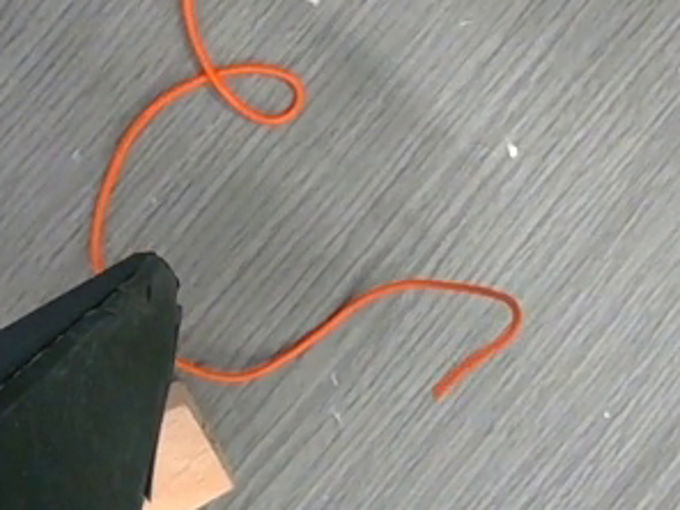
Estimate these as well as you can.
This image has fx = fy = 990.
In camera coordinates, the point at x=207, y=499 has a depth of 0.23 m.
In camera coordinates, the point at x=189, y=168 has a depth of 0.23 m.
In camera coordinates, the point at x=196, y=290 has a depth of 0.23 m.
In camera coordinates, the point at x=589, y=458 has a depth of 0.27 m.
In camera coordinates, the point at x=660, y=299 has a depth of 0.26 m.
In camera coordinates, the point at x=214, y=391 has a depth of 0.24 m.
